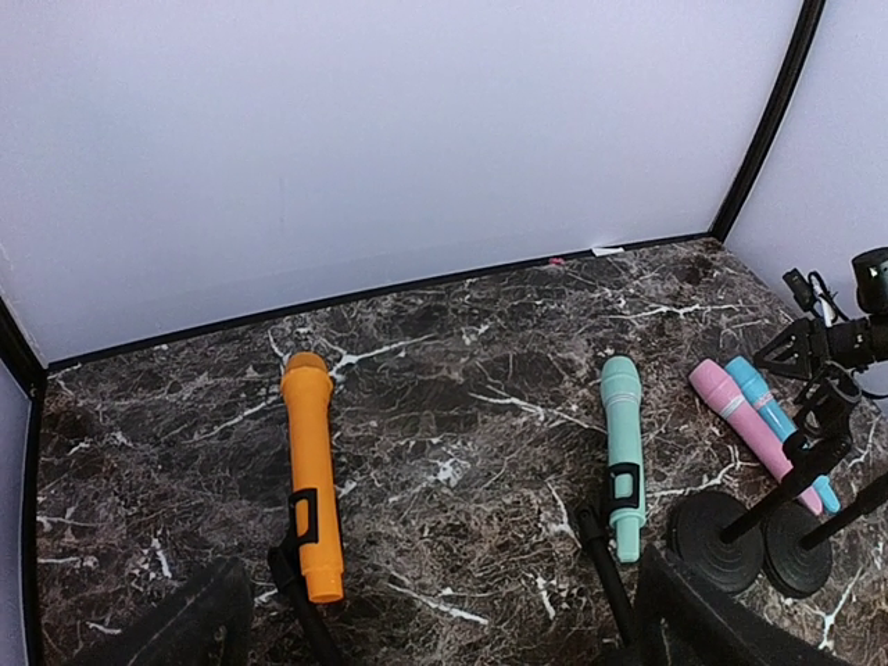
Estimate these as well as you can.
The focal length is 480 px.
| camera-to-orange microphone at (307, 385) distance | 41.4 cm. |
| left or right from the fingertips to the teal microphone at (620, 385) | Right. |
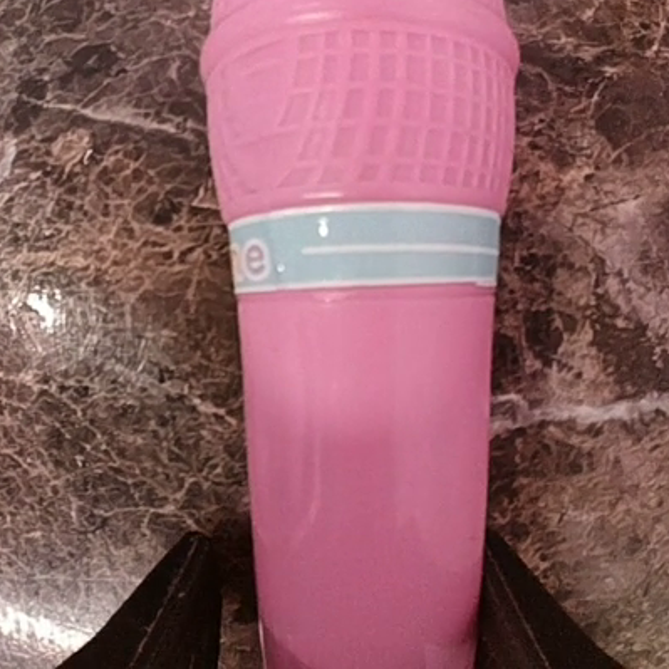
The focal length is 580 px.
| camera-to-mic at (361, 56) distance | 6.2 cm. |
